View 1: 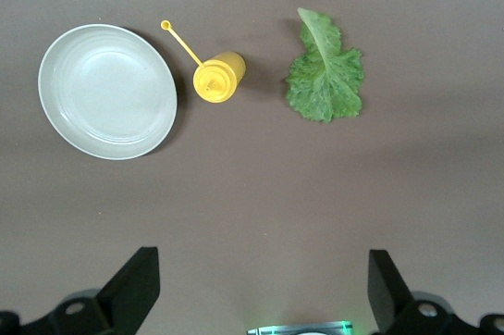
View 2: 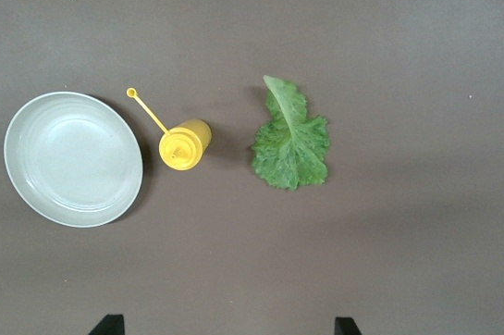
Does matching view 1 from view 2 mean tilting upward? no
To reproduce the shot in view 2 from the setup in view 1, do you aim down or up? up
